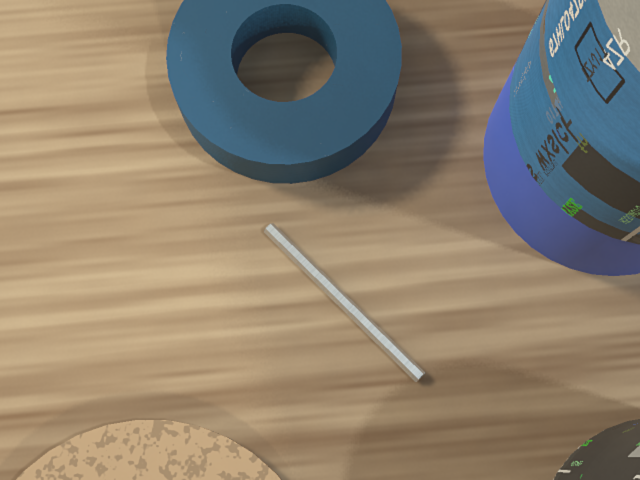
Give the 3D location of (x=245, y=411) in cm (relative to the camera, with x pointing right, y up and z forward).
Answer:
(-2.2, -5.0, 25.8)

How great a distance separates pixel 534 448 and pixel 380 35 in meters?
0.130

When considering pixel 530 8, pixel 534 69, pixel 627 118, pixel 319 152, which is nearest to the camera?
pixel 627 118

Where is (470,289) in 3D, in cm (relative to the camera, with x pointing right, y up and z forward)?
(4.6, -1.5, 26.7)

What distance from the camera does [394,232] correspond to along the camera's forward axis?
271mm

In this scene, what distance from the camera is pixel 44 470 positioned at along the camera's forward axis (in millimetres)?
251

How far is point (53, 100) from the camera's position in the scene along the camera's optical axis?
281 mm

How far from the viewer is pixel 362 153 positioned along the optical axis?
0.275 m

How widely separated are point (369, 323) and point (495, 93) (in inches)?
3.36

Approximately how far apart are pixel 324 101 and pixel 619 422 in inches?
5.03

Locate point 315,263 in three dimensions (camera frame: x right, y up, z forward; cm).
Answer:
(-0.1, -0.7, 26.9)

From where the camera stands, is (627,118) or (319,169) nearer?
(627,118)

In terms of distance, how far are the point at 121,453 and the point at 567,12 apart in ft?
0.551

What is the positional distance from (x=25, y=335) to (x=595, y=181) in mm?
169

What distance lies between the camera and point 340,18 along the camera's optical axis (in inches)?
10.51

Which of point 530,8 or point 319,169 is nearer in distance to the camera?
point 319,169

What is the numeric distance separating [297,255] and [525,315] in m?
0.071

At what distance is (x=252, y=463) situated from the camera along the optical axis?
251 millimetres

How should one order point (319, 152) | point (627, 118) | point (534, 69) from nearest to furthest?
point (627, 118) < point (534, 69) < point (319, 152)

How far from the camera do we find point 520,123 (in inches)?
8.96

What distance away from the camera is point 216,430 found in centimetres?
25.7

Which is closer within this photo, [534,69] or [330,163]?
[534,69]

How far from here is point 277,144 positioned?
0.258m
